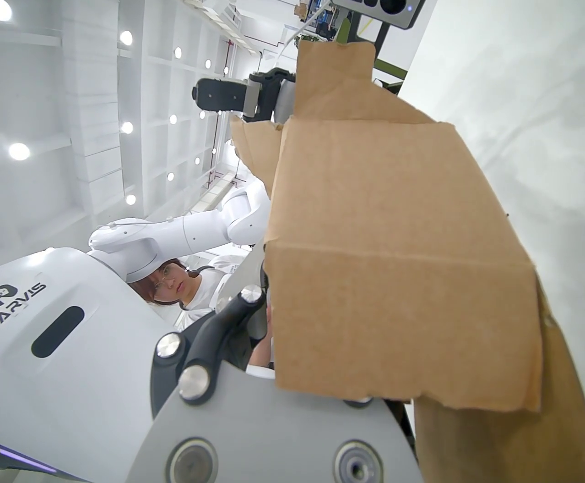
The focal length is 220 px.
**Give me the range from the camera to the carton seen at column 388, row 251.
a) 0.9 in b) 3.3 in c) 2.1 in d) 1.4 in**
c) 2.1 in

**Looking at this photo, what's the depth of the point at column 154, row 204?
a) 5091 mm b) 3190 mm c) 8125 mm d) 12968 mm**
a) 5091 mm

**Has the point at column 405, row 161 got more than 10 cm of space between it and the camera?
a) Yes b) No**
b) No

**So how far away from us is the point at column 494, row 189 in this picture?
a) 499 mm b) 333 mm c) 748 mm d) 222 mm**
d) 222 mm

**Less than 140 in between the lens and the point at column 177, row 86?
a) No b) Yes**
a) No

